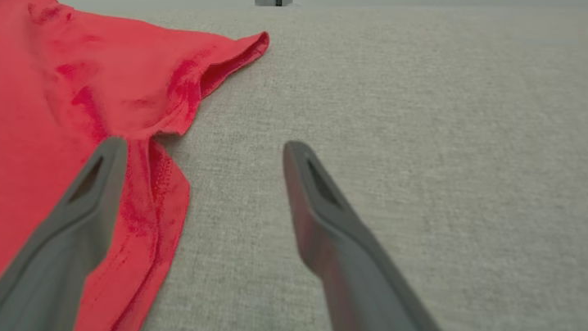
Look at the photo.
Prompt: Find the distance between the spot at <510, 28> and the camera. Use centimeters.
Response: Roughly 33.2cm.

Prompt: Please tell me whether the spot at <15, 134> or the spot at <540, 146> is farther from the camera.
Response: The spot at <540, 146> sits farther back.

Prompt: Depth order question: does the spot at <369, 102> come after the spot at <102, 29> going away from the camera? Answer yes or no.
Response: No

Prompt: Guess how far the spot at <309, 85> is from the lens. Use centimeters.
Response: It's roughly 25.7cm from the lens.

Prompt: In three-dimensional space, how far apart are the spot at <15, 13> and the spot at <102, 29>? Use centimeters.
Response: Straight line: 6.7cm.

